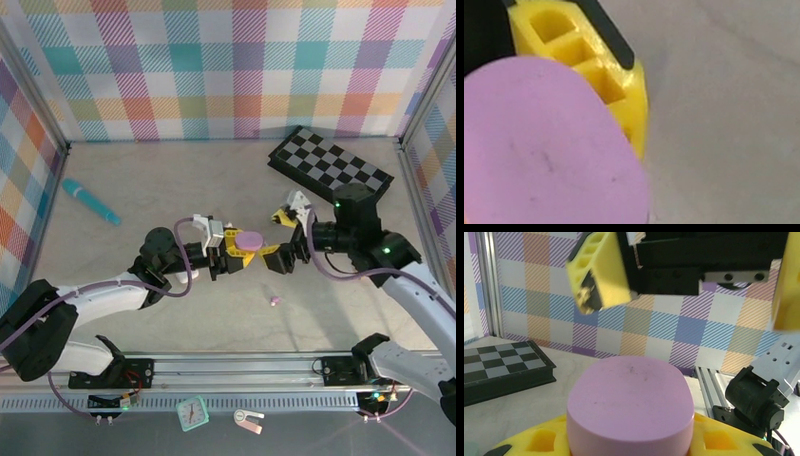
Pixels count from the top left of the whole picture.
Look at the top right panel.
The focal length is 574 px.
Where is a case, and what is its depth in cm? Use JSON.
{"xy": [543, 180], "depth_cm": 12.4}
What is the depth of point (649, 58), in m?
0.479
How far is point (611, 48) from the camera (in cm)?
16.1
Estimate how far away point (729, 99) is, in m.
0.439
